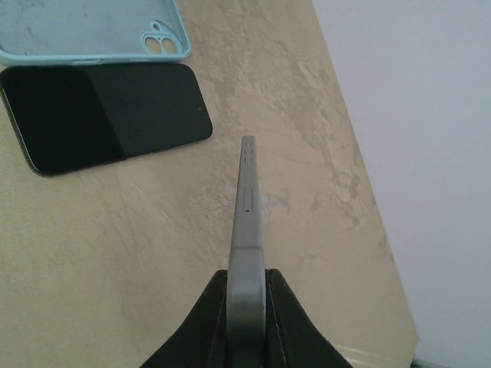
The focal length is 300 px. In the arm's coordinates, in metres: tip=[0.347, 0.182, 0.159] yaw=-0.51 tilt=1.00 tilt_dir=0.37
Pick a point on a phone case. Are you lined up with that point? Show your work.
Phone case: at (43, 32)
Going straight down, the gripper lands at: (90, 270)
Error right in the image ≈ -0.051 m
Error up in the image ≈ 0.153 m
Image right, in the arm's axes = (cos(yaw), sin(yaw)) = (cos(-0.51), sin(-0.51)) = (0.873, -0.488)
Image up, in the arm's axes = (-sin(yaw), cos(yaw)) = (0.488, 0.873)
Move = error right × image right + error up × image up = -0.051 × (0.873, -0.488) + 0.153 × (0.488, 0.873) = (0.030, 0.158) m
Goal = tip + move = (0.347, 0.182) + (0.030, 0.158) = (0.377, 0.340) m
Distance to move = √(0.030² + 0.158²) = 0.161 m
Lined up (within 0.02 m)? 0.161 ≥ 0.02, so no
